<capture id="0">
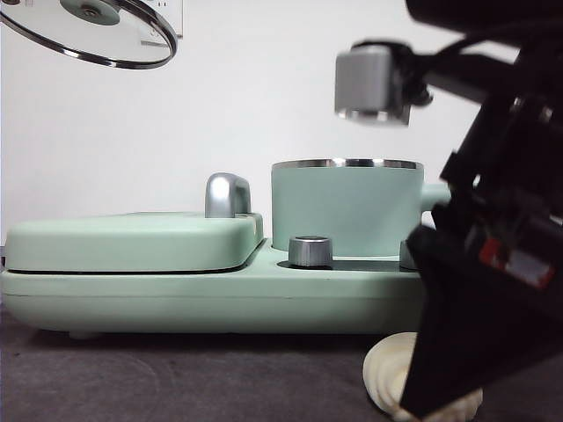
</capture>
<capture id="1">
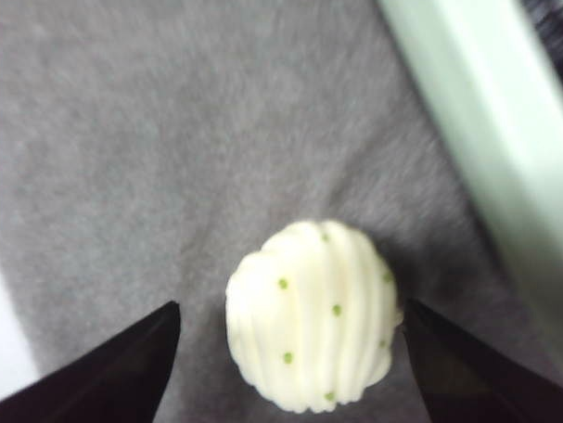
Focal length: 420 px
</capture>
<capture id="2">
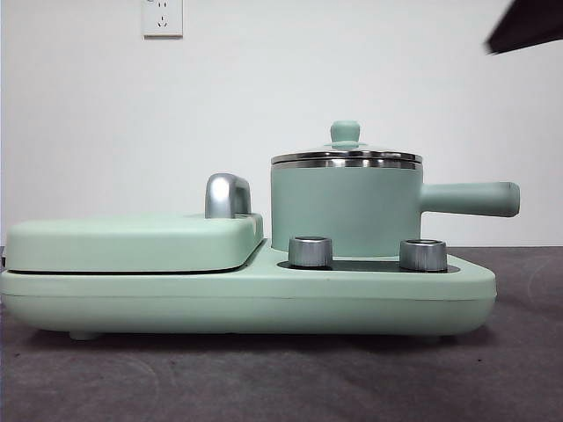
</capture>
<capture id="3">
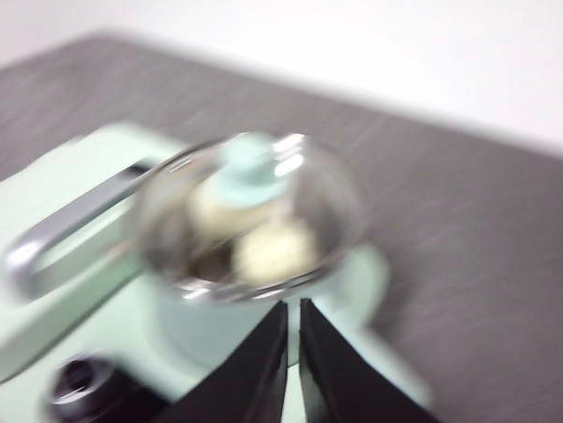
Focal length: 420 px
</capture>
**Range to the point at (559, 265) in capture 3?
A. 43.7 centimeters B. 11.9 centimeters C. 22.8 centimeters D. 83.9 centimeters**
A

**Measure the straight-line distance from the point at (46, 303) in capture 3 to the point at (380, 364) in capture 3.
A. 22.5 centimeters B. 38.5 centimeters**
A

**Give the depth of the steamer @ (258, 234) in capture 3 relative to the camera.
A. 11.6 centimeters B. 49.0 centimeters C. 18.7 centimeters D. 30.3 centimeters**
D

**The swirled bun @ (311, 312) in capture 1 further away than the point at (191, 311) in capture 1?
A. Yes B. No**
B

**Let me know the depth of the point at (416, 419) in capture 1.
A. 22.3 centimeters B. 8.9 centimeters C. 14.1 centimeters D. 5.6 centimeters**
C

